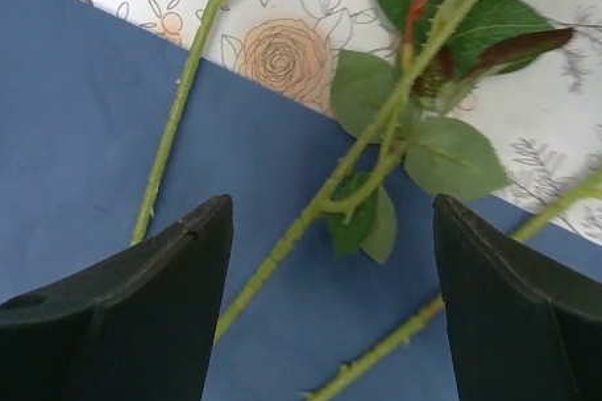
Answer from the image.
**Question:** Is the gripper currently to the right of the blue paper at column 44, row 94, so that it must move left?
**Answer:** yes

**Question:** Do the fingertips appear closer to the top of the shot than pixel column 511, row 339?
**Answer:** Yes.

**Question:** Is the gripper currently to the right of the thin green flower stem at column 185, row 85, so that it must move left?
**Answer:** yes

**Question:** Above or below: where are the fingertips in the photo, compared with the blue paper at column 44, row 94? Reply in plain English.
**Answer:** The fingertips appear below the blue paper at column 44, row 94 in the photo.

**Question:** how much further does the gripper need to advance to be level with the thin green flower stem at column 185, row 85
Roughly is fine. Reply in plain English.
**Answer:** The approach-axis offset between the TCP and the thin green flower stem at column 185, row 85 is 7 centimeters.

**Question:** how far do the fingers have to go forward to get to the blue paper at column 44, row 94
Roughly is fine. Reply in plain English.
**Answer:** The axial distance from the jaws to the blue paper at column 44, row 94 is 8 centimeters.

